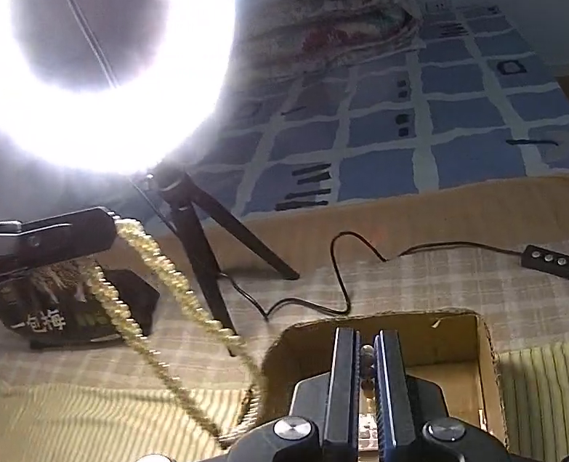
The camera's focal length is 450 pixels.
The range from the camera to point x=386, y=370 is 10.0 centimeters.
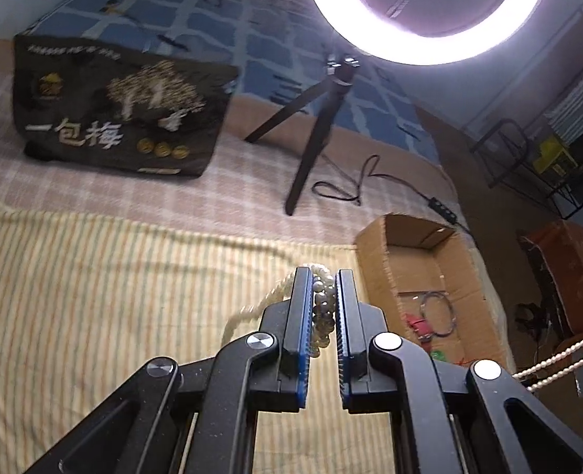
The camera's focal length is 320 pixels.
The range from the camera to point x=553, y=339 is 120.7 centimeters.
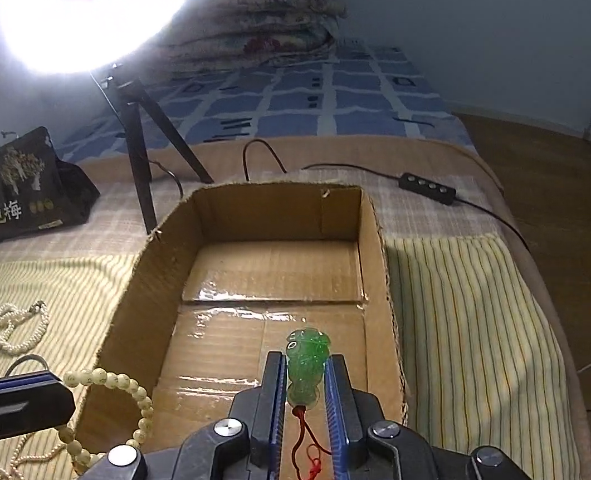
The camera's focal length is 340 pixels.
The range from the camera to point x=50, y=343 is 26.6 centimeters.
